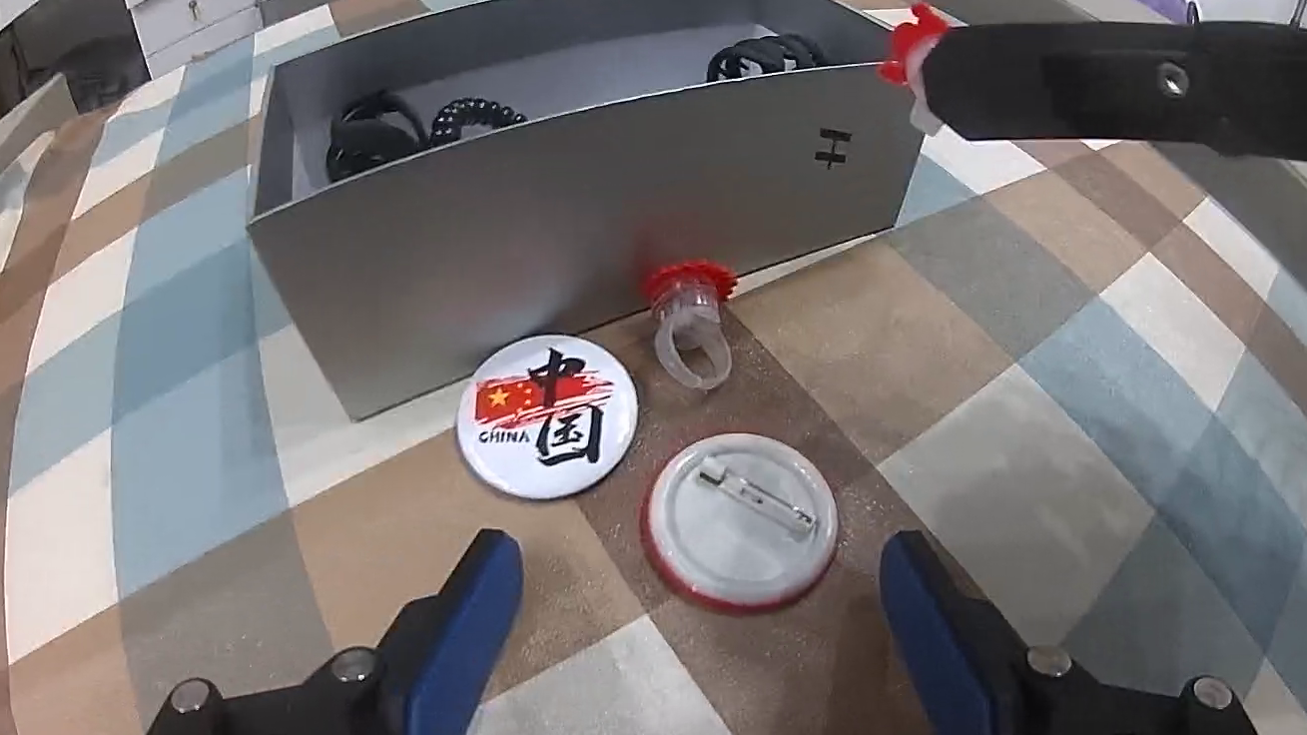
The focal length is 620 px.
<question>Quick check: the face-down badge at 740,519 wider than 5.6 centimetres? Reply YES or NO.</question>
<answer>NO</answer>
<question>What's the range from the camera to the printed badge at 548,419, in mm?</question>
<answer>roughly 136 millimetres</answer>
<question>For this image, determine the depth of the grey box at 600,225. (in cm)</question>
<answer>roughly 13.6 centimetres</answer>
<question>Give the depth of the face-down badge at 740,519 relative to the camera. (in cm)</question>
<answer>roughly 12.8 centimetres</answer>
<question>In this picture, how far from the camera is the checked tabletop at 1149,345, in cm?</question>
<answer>roughly 18.0 centimetres</answer>
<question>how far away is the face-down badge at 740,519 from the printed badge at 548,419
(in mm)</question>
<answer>roughly 48 millimetres</answer>
